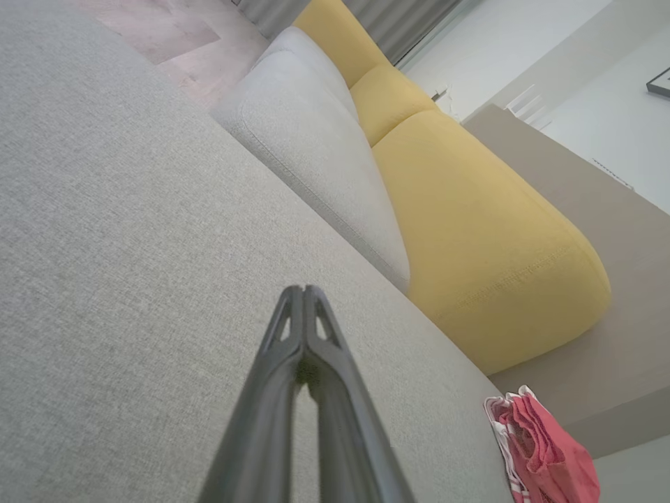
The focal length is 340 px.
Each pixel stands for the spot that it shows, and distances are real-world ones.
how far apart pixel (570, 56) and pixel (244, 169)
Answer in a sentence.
I'd say 2025 mm.

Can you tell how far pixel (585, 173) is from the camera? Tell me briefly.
Maybe 1167 mm.

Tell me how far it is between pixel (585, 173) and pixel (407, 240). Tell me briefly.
About 654 mm, straight-line.

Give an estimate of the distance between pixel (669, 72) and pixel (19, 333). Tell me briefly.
Around 2168 mm, point to point.

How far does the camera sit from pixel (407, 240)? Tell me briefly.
About 1017 mm.

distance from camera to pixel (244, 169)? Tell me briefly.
About 378 mm from the camera.

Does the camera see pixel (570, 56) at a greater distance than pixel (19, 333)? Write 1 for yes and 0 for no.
1

